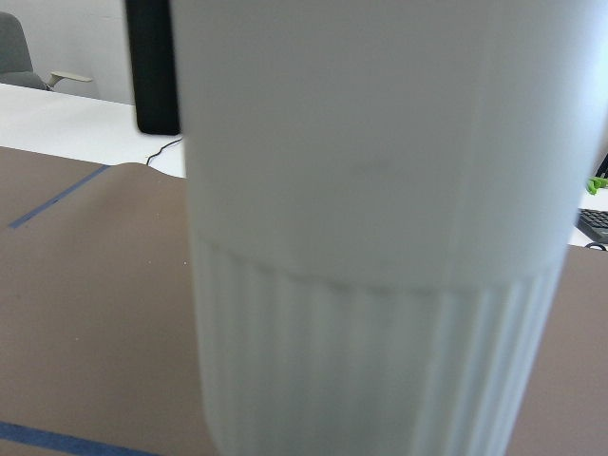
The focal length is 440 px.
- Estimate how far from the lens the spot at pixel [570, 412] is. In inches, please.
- 12.9 in
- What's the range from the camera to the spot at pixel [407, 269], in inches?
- 4.9 in
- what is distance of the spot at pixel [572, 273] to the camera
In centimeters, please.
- 52.6 cm
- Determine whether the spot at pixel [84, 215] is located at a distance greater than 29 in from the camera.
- No
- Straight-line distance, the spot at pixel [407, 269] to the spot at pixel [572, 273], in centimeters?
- 49.8 cm
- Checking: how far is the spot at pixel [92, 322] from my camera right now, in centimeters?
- 34.3 cm
